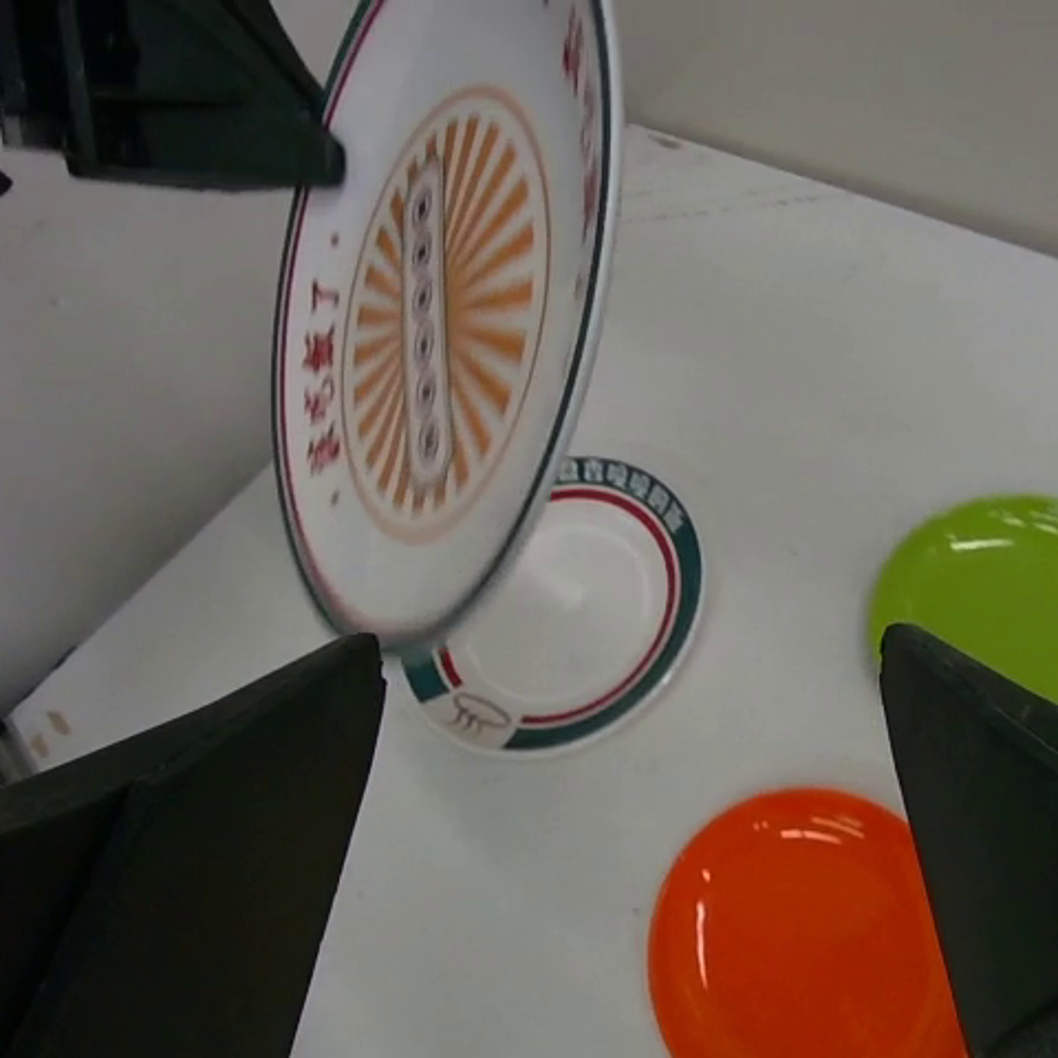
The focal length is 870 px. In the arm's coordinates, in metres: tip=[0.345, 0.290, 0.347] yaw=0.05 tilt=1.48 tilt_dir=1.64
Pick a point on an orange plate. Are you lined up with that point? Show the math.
Orange plate: pixel (792, 946)
Going straight down, the gripper lands at: (832, 950)
Offset right in the picture ≈ -0.019 m
Offset up in the picture ≈ 0.003 m
Picture right, in the arm's axes = (cos(yaw), sin(yaw)) = (cos(0.05), sin(0.05)) = (0.999, 0.050)
Picture up, in the arm's axes = (-sin(yaw), cos(yaw)) = (-0.050, 0.999)
Move = offset right * picture right + offset up * picture up = -0.019 * (0.999, 0.050) + 0.003 * (-0.050, 0.999) = (-0.019, 0.002) m
Target = tip + move = (0.345, 0.290) + (-0.019, 0.002) = (0.326, 0.292) m
Length of the move = sqrt((-0.019)^2 + 0.002^2) = 0.019 m
Lined up (within 0.02 m)? 0.019 < 0.02, so yes
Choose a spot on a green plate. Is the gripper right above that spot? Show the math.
Green plate: pixel (1037, 585)
Going straight down, the gripper lands at: (832, 950)
Offset right in the picture ≈ 0.129 m
Offset up in the picture ≈ 0.169 m
Picture right, in the arm's axes = (cos(yaw), sin(yaw)) = (cos(0.05), sin(0.05)) = (0.999, 0.050)
Picture up, in the arm's axes = (-sin(yaw), cos(yaw)) = (-0.050, 0.999)
Move = offset right * picture right + offset up * picture up = 0.129 * (0.999, 0.050) + 0.169 * (-0.050, 0.999) = (0.120, 0.175) m
Target = tip + move = (0.345, 0.290) + (0.120, 0.175) = (0.465, 0.465) m
Length of the move = sqrt(0.120^2 + 0.175^2) = 0.212 m
Lined up (within 0.02 m)? 0.212 >= 0.02, so no
